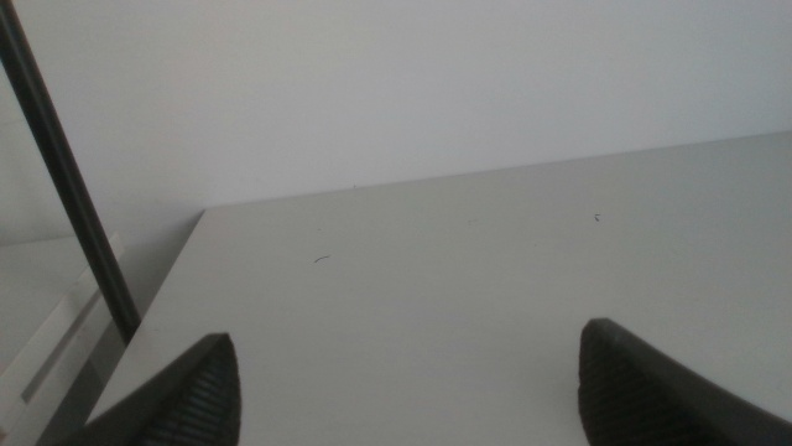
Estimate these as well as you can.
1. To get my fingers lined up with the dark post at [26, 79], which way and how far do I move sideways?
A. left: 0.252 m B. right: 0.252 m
A
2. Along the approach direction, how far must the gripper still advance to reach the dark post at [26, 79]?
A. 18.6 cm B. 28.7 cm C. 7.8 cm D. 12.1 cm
B
